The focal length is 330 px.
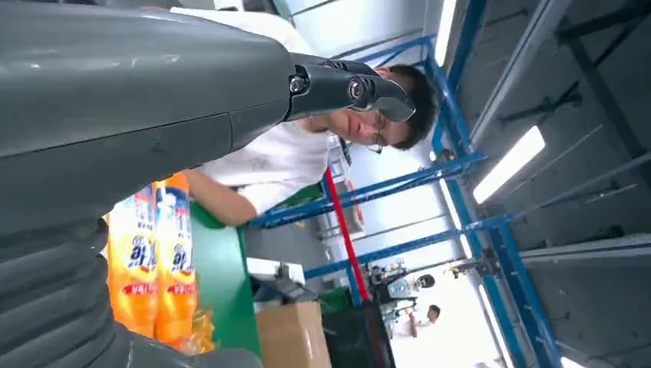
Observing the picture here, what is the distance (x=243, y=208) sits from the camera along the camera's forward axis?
0.856 m

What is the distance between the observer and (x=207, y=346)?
632 millimetres
